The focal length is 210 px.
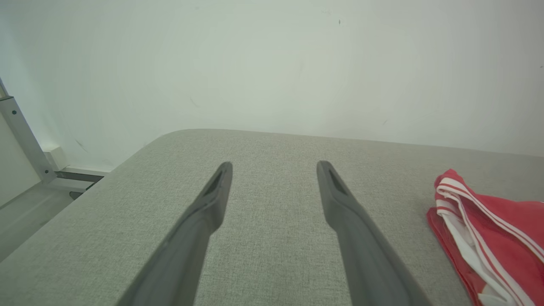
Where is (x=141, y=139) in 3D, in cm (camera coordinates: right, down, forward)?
(-45.6, -8.0, 71.2)

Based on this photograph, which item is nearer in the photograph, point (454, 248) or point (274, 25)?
point (454, 248)

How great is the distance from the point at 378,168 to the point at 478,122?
509 mm

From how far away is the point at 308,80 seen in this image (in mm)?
573

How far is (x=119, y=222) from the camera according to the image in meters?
0.25

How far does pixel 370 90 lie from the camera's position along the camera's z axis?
571 millimetres

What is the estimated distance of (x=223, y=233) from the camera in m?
0.23

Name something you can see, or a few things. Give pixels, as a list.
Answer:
- floor (30,212)

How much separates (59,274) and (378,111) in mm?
707

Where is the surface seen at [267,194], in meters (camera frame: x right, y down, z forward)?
(-0.006, 0.043, 0.281)

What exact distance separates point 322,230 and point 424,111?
0.56 m

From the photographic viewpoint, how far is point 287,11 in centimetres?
50.2

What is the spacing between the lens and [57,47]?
595mm

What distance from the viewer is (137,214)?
0.26 m

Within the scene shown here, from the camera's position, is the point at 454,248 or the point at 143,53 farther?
the point at 143,53

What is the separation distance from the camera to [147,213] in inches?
10.13

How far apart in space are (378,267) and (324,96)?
1.920 feet

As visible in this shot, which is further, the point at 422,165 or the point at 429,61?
the point at 429,61
